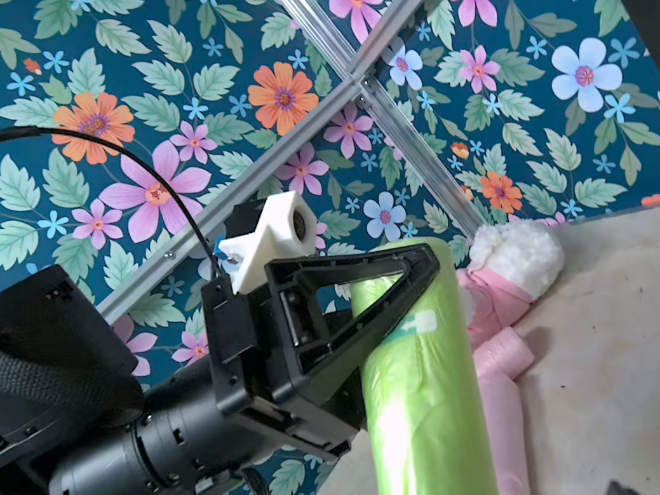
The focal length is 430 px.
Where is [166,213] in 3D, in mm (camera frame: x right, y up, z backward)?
(-246, 47, -703)

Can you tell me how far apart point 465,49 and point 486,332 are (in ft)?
1.217

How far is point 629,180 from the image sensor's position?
544mm

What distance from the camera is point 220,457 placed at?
0.605ft

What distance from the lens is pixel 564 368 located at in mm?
427

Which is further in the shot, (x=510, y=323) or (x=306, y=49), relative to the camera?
(x=306, y=49)

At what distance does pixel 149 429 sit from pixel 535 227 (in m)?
0.475

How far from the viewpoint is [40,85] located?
67.6cm

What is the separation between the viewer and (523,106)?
1.943 ft

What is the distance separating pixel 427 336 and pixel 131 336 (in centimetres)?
60.6

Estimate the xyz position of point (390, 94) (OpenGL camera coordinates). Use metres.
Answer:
(0.115, 0.254, -0.770)

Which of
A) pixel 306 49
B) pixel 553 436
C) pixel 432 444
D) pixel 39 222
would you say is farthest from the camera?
pixel 306 49

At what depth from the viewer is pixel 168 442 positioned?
0.608 ft

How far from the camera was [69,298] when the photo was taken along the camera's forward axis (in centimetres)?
19.4

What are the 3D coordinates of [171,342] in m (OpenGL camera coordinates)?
(-0.232, -0.135, -0.674)

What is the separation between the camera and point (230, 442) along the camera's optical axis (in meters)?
0.181

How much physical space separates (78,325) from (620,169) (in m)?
0.626

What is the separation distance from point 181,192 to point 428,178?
17.22 inches

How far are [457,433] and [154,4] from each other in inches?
30.89

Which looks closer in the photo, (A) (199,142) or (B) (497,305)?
(B) (497,305)

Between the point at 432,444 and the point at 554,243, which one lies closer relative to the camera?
the point at 432,444

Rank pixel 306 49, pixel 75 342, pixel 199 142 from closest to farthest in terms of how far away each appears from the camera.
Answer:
pixel 75 342, pixel 199 142, pixel 306 49

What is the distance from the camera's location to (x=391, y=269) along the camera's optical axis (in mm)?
176
